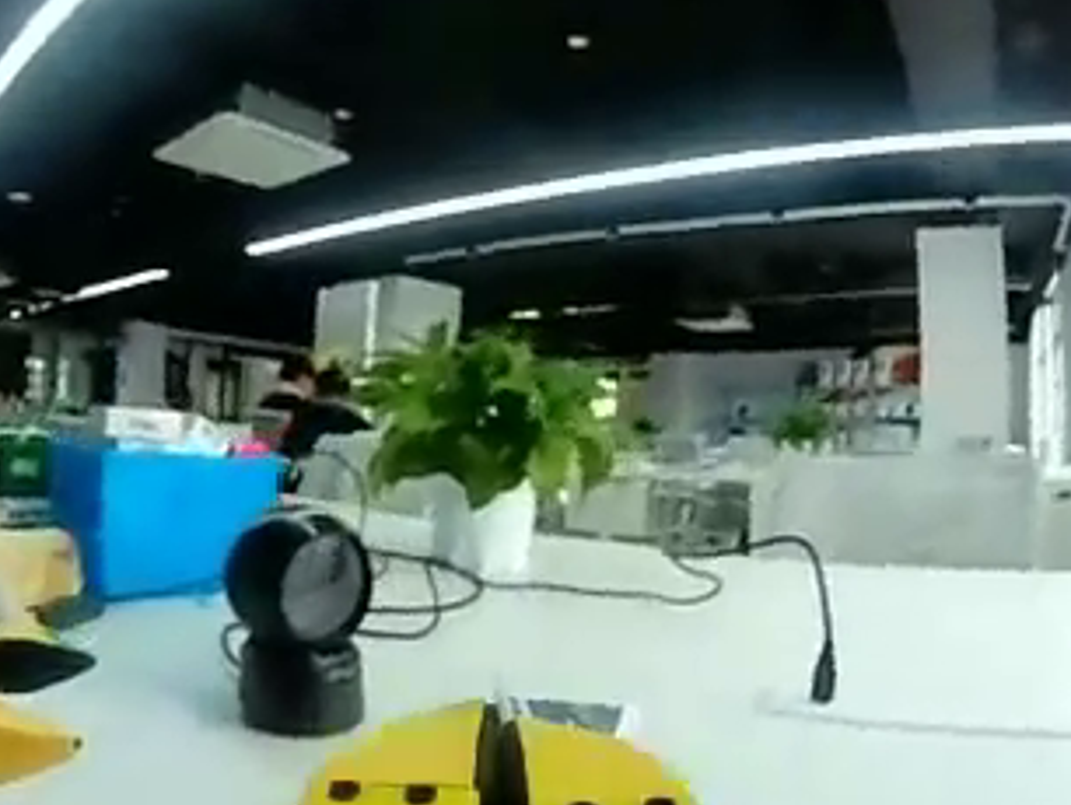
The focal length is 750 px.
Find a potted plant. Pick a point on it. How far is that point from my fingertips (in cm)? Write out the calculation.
Where the fingertips would meet: pixel (598, 658), depth ≈ 12.8 cm
Potted plant: pixel (481, 411), depth ≈ 89.7 cm
Forward = object depth - fingertip depth = 89.7 - 12.8 = 76.9 cm
Right of the fingertips ≈ -7.8 cm
Down from the fingertips ≈ 1.2 cm
Distance = √(forward² + right² + down²) = √(76.9² + (-7.8)² + 1.2²) = 77.3 cm
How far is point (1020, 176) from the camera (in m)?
3.984
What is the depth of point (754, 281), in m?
5.511
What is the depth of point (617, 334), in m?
5.610
